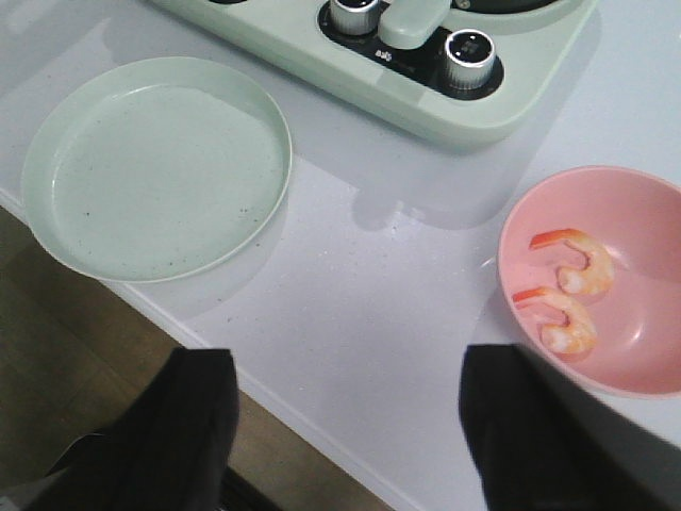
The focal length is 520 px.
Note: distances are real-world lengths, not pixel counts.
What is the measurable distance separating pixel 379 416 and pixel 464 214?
0.152 metres

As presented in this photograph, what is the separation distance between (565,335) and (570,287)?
3.5cm

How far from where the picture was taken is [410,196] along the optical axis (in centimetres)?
37.9

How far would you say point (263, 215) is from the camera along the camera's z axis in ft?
1.191

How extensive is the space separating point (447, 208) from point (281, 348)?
0.501 feet

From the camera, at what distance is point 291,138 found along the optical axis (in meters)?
0.371

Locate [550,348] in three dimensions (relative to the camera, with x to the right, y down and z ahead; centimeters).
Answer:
(12.4, 6.1, 30.7)

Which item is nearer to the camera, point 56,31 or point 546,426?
point 546,426

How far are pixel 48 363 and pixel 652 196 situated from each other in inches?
47.54

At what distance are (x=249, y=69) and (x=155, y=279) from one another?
0.194 metres

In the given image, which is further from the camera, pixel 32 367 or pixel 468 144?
pixel 32 367

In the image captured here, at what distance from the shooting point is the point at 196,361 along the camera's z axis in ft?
0.376

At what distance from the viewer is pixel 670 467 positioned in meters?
0.071

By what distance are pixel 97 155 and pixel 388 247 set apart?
0.226 m

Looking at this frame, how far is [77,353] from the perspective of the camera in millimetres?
1164

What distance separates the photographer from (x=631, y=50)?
1.420 feet

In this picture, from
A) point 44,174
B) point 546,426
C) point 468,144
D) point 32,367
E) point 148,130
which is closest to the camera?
point 546,426

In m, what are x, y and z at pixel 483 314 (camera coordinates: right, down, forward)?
(0.095, 0.047, 0.342)

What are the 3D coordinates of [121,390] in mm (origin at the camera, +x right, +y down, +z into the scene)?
(-459, 313, 1125)

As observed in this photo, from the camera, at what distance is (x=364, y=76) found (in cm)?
34.9

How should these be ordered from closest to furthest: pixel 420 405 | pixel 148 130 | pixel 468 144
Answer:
pixel 420 405
pixel 468 144
pixel 148 130

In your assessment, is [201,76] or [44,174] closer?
[44,174]

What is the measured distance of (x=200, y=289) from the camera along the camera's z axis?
35.0cm
